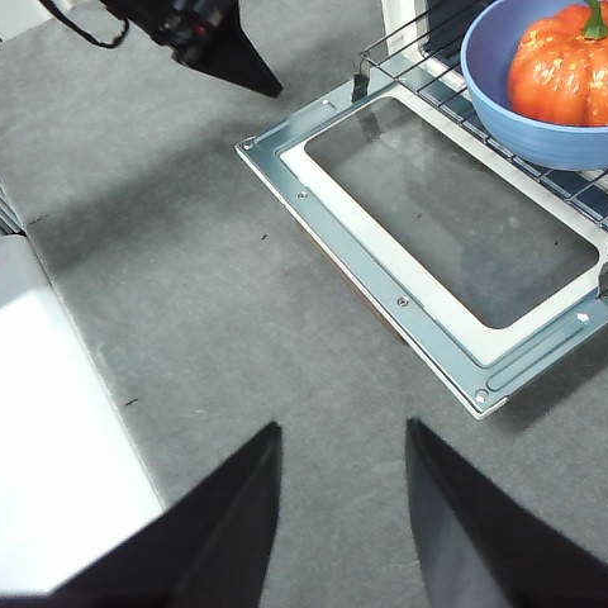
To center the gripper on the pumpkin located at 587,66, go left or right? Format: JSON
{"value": "right"}
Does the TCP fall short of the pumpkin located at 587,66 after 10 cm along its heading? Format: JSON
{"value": true}
